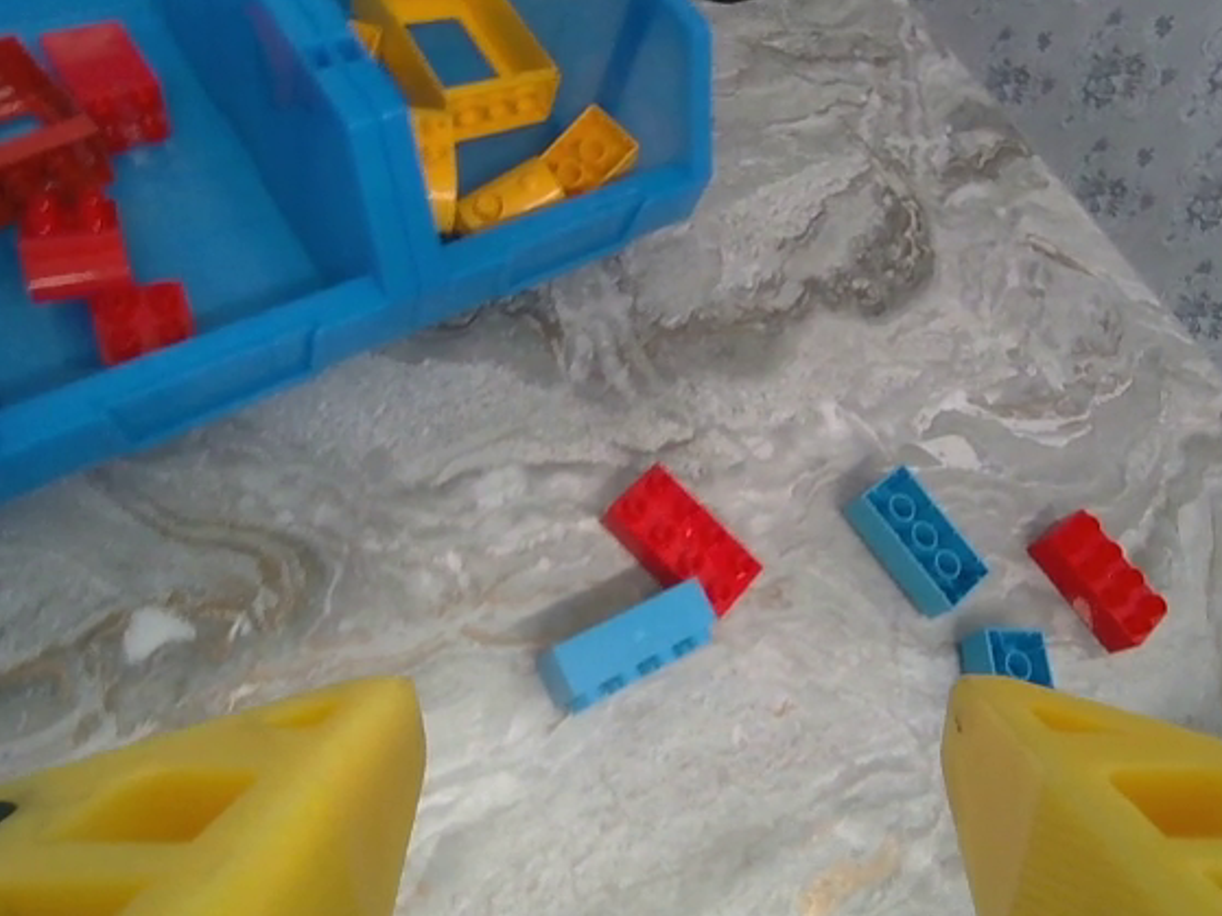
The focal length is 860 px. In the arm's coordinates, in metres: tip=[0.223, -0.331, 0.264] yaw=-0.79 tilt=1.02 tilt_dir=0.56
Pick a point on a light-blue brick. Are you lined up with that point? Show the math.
Light-blue brick: at (628, 646)
Where the gripper would land if lowered straight down: (443, 846)
Offset right in the image: about 0.054 m
Offset up in the image: about 0.066 m
Image right, in the arm's axes = (cos(yaw), sin(yaw)) = (cos(-0.79), sin(-0.79)) = (0.704, -0.710)
Image up, in the arm's axes = (-sin(yaw), cos(yaw)) = (0.710, 0.704)
Move = offset right * image right + offset up * image up = 0.054 * (0.704, -0.710) + 0.066 * (0.710, 0.704) = (0.085, 0.008) m
Target = tip + move = (0.223, -0.331) + (0.085, 0.008) = (0.308, -0.323) m
Distance to move = sqrt(0.085^2 + 0.008^2) = 0.085 m
Lined up (within 0.02 m)? 0.085 >= 0.02, so no
